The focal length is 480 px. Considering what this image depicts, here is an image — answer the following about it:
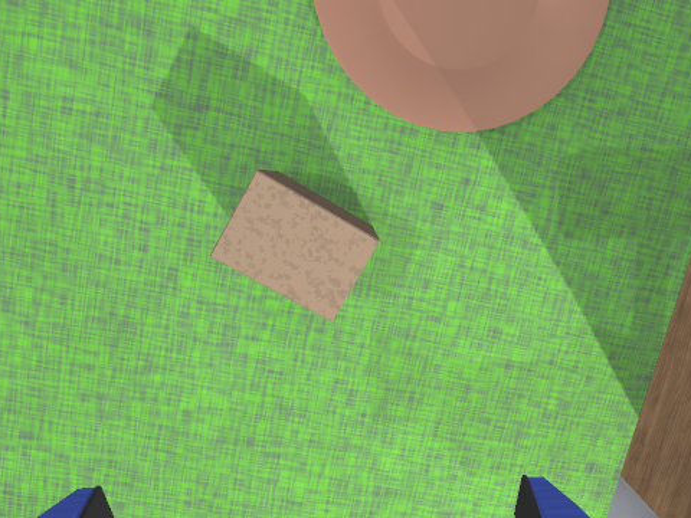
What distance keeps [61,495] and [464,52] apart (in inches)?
14.87

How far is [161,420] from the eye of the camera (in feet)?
1.03

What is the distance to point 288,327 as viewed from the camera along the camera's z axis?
30.4cm

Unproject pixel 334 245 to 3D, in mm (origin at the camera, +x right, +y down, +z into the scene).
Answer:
(-5, -6, 224)

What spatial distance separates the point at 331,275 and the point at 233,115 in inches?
4.80

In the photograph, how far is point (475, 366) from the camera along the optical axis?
0.31 metres

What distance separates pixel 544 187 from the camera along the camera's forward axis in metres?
0.29

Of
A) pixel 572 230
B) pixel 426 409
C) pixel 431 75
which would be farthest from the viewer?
pixel 426 409

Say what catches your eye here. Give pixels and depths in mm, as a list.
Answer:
- box (295, 243): 224 mm

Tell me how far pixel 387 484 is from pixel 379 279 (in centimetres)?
14.3

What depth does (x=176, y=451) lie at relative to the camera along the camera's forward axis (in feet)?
1.05

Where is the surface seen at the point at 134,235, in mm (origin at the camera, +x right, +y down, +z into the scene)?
(-126, -14, 294)

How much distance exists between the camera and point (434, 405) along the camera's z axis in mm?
313

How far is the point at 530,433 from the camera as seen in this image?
0.32 meters

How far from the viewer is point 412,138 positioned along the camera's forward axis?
284 millimetres

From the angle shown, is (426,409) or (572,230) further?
(426,409)

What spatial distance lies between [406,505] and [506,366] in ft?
0.39
